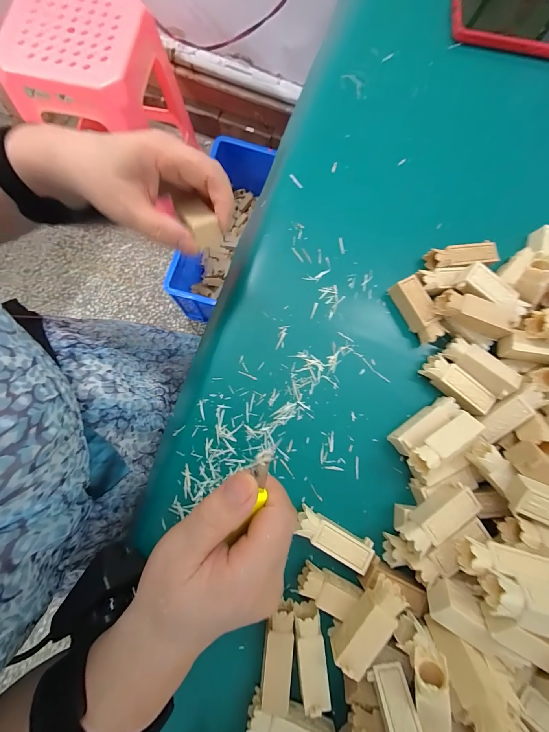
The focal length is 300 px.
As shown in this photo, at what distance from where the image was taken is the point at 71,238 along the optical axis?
106.7cm

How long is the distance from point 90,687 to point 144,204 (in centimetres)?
27.9

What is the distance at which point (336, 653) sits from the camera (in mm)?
207

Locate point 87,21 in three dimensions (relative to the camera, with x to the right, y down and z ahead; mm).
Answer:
(-429, -788, 697)

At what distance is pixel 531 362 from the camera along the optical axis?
26.8 centimetres

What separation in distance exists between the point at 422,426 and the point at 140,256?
1117 mm

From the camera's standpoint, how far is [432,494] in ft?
0.803

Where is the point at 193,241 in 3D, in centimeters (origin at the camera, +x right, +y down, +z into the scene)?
(-5.9, -9.0, 22.1)

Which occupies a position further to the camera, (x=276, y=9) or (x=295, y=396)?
(x=276, y=9)

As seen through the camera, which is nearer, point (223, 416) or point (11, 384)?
point (11, 384)

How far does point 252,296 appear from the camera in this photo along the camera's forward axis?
285 millimetres

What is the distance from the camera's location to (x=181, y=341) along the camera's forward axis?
1.478 feet

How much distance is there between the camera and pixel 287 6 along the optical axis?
777 millimetres

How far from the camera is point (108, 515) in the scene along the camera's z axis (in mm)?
293

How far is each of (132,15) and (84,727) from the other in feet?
3.833

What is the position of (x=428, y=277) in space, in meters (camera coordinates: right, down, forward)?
(0.140, -0.081, 0.278)

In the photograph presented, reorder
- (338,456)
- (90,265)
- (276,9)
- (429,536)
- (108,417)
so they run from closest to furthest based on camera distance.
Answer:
(429,536)
(338,456)
(108,417)
(276,9)
(90,265)

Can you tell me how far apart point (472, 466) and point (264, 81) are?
1.225 m

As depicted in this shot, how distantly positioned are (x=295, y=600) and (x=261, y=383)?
0.174 m

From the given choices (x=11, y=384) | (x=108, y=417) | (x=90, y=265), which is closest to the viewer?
(x=11, y=384)

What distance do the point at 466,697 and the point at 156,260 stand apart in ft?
3.927

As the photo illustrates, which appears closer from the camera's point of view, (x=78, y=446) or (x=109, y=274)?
(x=78, y=446)

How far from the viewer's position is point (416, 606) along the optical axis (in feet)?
0.750
